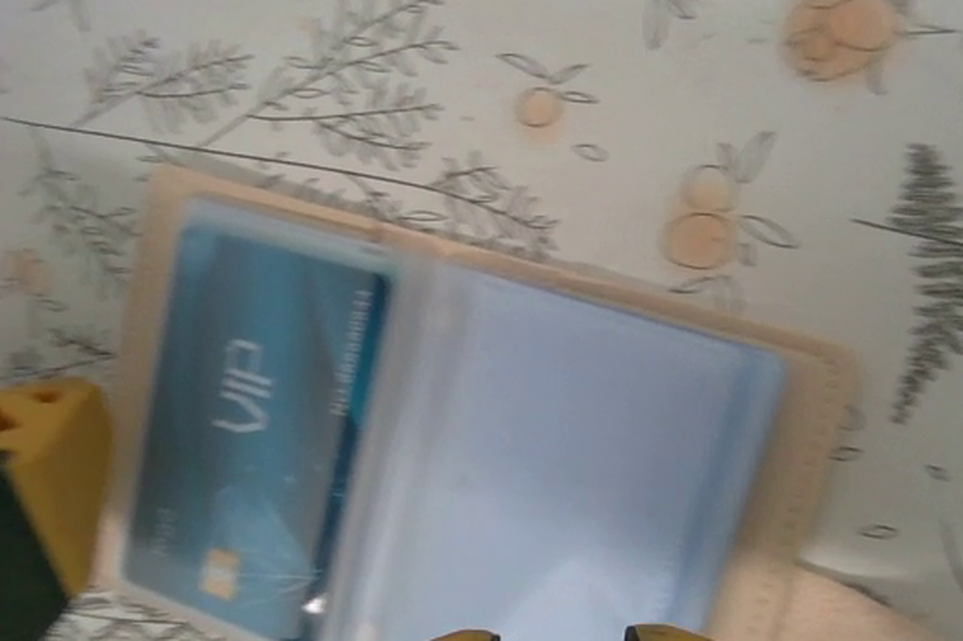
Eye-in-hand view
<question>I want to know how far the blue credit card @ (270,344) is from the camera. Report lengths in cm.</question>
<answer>16.1 centimeters</answer>
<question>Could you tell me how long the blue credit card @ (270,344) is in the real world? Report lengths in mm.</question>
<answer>92 millimeters</answer>
